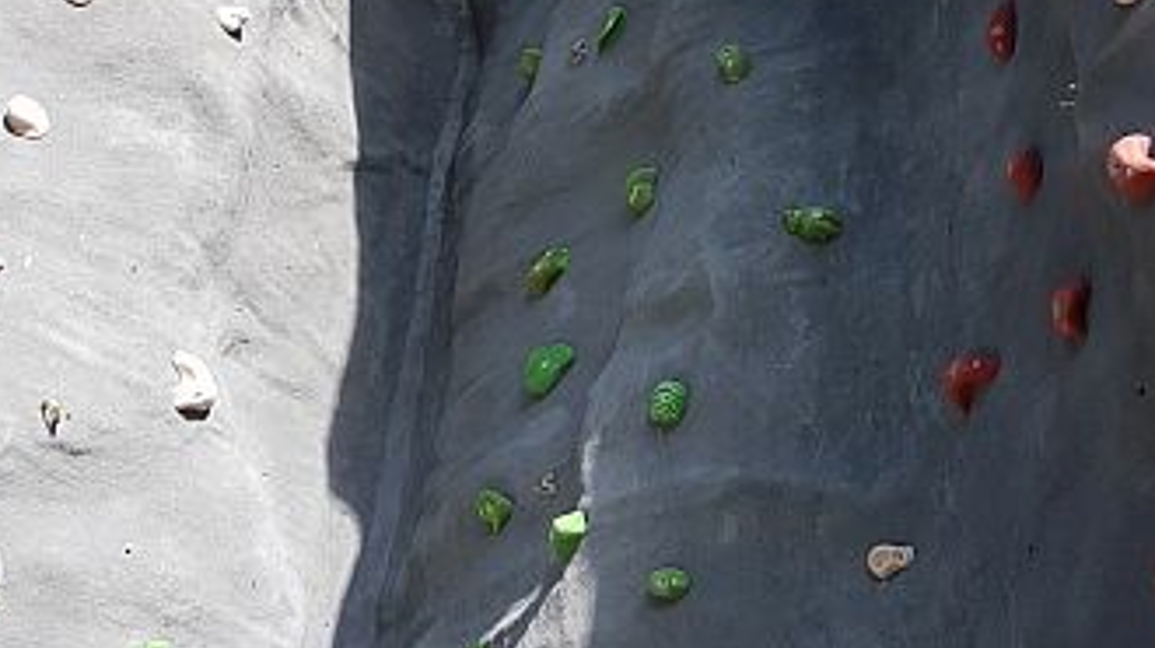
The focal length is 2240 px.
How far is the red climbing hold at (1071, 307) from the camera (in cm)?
205.1
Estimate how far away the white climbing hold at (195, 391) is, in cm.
261.9
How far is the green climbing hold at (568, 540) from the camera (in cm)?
244.7
